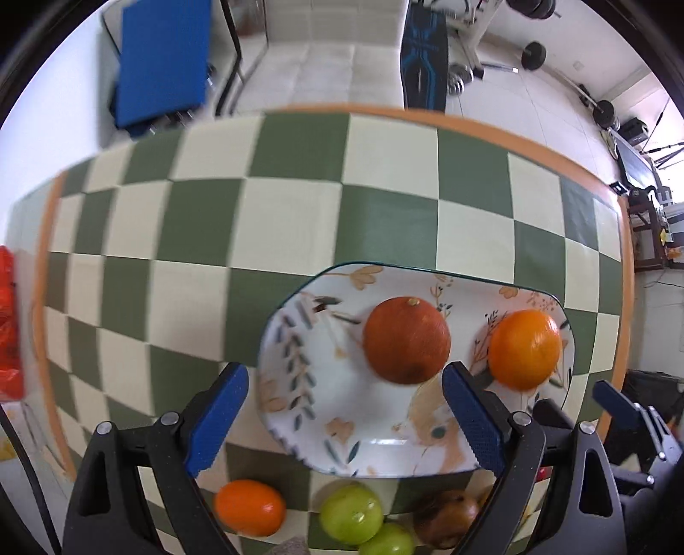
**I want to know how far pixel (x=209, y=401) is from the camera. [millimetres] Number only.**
81

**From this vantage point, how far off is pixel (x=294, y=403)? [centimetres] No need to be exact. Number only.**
17

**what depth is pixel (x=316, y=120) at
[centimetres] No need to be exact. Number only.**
20

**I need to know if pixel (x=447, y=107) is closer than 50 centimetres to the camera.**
No.

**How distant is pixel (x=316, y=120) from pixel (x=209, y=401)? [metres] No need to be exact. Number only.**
0.22

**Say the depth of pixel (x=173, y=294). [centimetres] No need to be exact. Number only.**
19

